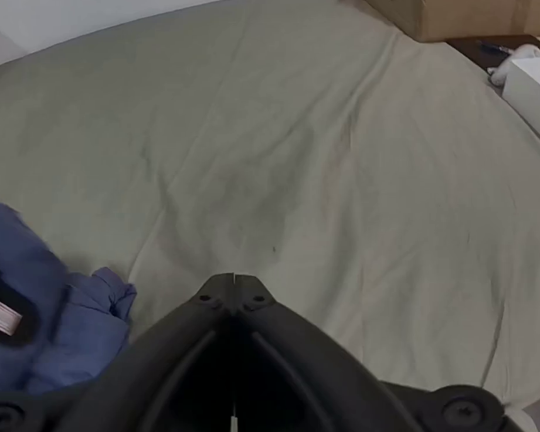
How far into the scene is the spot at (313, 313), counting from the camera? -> 27.1 centimeters
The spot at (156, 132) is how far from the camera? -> 46.3 centimeters
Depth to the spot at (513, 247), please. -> 27.4 centimeters
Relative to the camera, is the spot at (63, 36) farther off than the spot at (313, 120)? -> Yes
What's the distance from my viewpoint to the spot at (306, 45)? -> 60.2 centimeters
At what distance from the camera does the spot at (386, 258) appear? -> 29.4 centimeters
